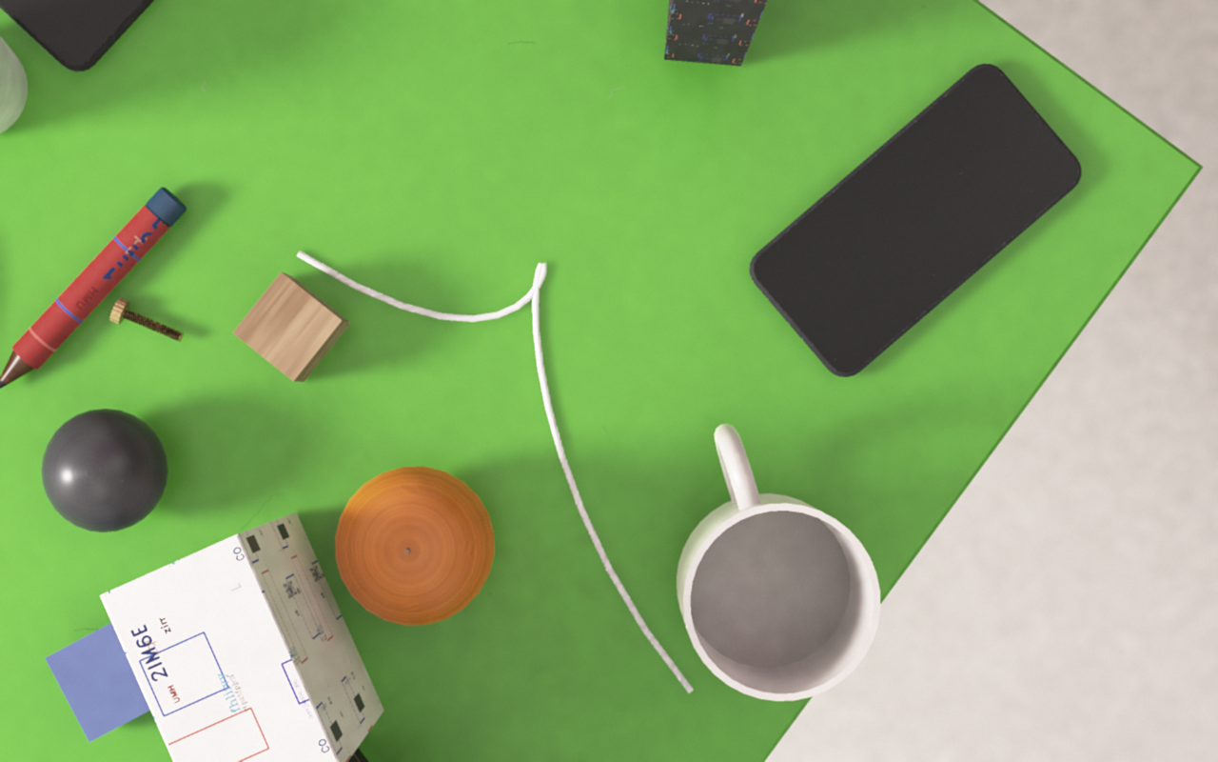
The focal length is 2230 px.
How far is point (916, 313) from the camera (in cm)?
104.3
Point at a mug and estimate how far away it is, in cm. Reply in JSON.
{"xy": [775, 590], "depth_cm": 104.7}
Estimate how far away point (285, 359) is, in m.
1.016
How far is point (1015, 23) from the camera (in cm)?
181.4
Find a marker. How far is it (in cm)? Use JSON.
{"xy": [93, 285], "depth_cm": 103.6}
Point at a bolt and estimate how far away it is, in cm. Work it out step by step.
Location: (125, 312)
Edges: (113, 307), (180, 341)
Apparent size = √((180 − 113)² + (341 − 307)²) = 75 px
Real size ≈ 3.5 cm
Depth = focal length × real size ÷ apparent size = 2230 × 3.5 ÷ 75 = 104.1 cm
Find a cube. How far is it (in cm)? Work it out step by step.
Location: (291, 328)
Edges: (257, 300), (324, 354)
Apparent size = √((324 − 257)² + (354 − 300)²) = 86 px
Real size ≈ 3.9 cm
Depth = focal length × real size ÷ apparent size = 2230 × 3.9 ÷ 86 = 101.1 cm
